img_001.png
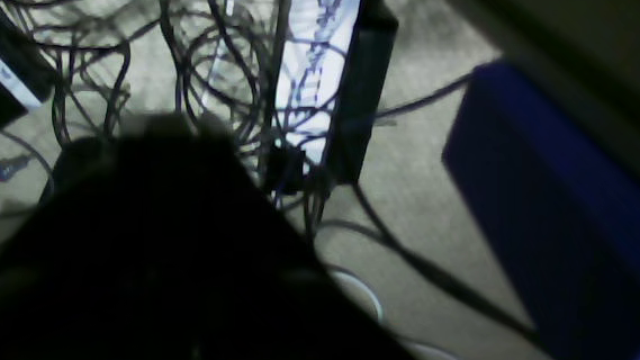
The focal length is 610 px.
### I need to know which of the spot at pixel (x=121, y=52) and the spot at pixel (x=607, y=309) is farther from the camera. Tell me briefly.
The farther one is the spot at pixel (x=121, y=52).

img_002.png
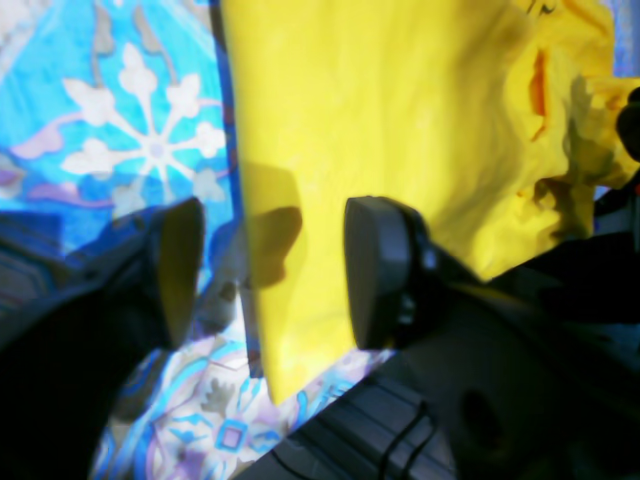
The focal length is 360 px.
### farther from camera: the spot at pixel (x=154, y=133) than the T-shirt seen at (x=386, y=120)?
No.

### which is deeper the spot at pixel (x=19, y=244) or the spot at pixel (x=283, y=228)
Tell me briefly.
The spot at pixel (x=283, y=228) is more distant.

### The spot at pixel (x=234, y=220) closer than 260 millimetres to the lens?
Yes.

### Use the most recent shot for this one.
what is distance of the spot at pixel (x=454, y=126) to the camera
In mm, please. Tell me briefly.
Depth: 218 millimetres.

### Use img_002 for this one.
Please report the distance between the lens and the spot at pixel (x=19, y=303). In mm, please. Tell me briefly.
Approximately 104 millimetres.

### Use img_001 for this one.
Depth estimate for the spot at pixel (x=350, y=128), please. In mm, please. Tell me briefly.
About 649 millimetres.

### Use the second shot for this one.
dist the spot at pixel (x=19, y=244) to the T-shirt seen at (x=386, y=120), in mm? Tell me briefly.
Best guess: 164 millimetres.

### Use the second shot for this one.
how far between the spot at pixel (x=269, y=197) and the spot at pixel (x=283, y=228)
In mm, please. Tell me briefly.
roughly 15 millimetres

